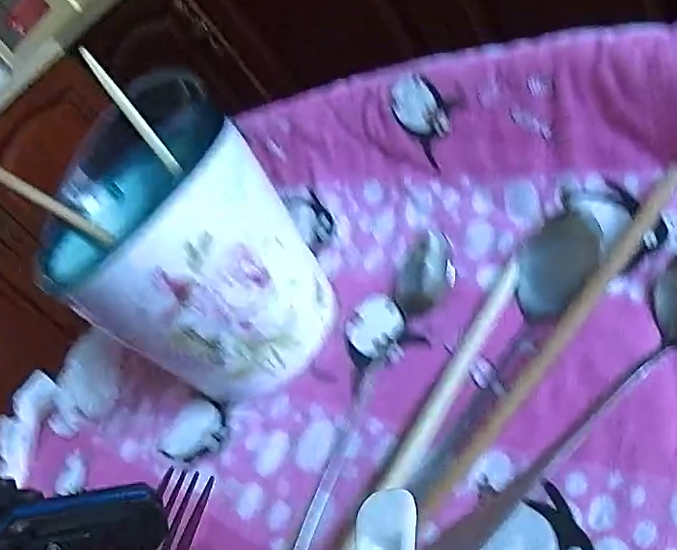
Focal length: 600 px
Is it the case that the spot at <629, 382> lies farther from the camera than the spot at <324, 507>? (yes/no) Answer: no
Is the spot at <414, 94> farther from the camera than the spot at <516, 495>? (yes/no) Answer: yes
The spot at <145, 31> is how far from the camera? No need to be exact. Answer: 112 centimetres
which is nearer, the spot at <166, 381> or the spot at <44, 349> Answer: the spot at <166, 381>
What is the distance between the spot at <145, 31> and the spot at <516, 495>, measured point to point? No need to be exact. Answer: 120 centimetres
